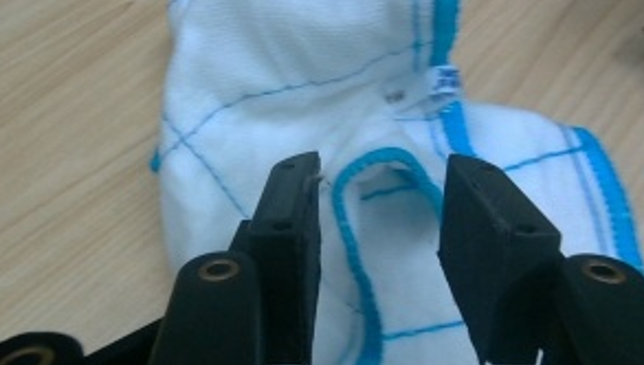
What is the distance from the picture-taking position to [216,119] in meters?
0.141

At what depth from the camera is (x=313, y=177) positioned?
0.325 feet

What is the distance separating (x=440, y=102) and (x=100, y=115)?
13.4cm

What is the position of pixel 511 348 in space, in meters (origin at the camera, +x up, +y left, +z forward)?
(-0.027, -0.031, 0.078)

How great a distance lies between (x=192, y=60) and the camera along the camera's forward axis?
13.4 centimetres

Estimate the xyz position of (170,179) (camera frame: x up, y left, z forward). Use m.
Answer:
(0.001, 0.044, 0.139)

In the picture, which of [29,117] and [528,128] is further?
[29,117]

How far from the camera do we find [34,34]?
0.722ft

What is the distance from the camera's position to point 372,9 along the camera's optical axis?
127 mm

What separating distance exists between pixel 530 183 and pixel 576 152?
0.063 feet

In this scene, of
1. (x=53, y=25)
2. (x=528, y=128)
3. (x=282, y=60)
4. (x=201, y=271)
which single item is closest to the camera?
(x=201, y=271)

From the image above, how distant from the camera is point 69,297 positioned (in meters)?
0.157

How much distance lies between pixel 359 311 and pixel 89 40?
17.3cm

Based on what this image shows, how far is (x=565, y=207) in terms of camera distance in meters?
0.155

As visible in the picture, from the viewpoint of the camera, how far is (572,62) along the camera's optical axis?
0.198 m

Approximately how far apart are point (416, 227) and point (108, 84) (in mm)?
141

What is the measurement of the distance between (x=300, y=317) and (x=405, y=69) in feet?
0.323

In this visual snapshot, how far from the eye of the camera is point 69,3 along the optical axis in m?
0.229

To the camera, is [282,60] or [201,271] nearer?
[201,271]

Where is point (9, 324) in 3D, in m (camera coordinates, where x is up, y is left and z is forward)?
(-0.045, 0.099, 0.154)

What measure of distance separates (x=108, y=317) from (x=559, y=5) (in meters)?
0.226

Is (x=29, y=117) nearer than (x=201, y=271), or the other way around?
(x=201, y=271)

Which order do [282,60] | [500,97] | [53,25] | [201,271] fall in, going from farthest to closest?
[53,25] → [500,97] → [282,60] → [201,271]
